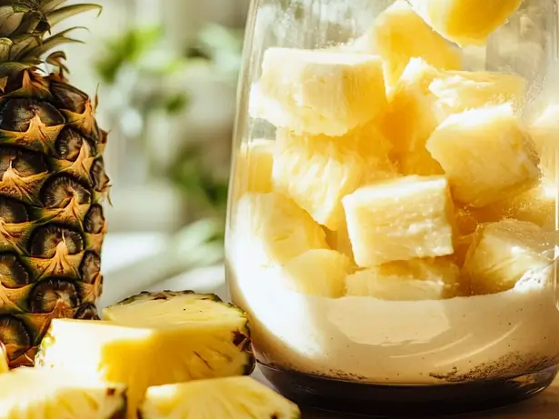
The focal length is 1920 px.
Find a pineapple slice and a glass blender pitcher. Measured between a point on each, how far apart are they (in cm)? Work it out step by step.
Pineapple slice: at (152, 344), depth ≈ 76.0 cm
Glass blender pitcher: at (417, 129), depth ≈ 77.6 cm
Offset in the image plane ≈ 13.4 cm
Depth offset = 77.6 − 76.0 = 1.6 cm
Total distance = √(offset in the image plane² + depth offset²) = √(13.4² + 1.6²) = 13.5 cm
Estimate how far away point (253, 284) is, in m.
0.799
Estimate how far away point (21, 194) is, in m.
0.814
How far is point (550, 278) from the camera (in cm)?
79.1
